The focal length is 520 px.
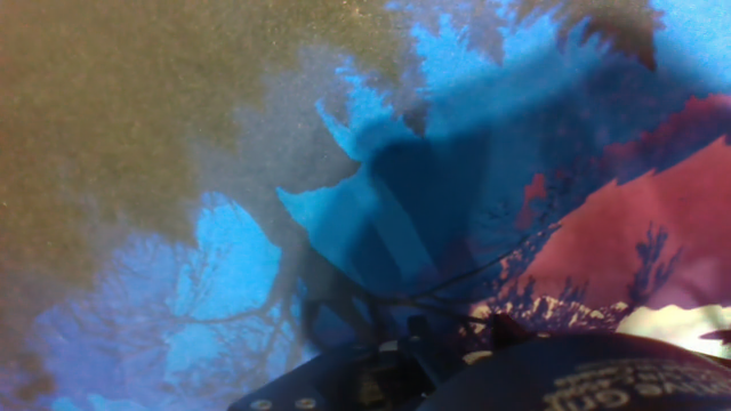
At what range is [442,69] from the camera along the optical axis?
20.0 cm

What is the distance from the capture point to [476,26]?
0.643 feet

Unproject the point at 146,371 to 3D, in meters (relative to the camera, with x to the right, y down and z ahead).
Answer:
(-0.102, 0.074, 0.235)

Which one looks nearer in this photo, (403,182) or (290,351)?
(403,182)

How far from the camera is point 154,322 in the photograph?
228 mm

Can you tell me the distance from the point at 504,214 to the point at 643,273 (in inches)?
2.67

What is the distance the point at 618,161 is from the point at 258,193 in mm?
147

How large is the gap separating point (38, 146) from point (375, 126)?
0.442 feet

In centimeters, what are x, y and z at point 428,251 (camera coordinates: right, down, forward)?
(2.4, 1.9, 22.1)

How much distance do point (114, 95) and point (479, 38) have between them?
0.467ft

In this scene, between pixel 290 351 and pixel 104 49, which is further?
pixel 290 351

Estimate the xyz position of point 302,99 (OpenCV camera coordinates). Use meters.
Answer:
(-0.028, -0.042, 0.203)

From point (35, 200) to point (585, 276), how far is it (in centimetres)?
23.3

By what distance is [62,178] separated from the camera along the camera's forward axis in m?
0.211

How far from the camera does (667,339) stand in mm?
234

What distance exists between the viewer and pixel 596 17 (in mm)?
195

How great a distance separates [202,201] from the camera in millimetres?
214

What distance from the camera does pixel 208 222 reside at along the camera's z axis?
0.216 meters

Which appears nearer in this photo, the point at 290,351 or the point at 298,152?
the point at 298,152

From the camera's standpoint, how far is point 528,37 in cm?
19.7

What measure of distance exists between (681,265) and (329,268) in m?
0.152
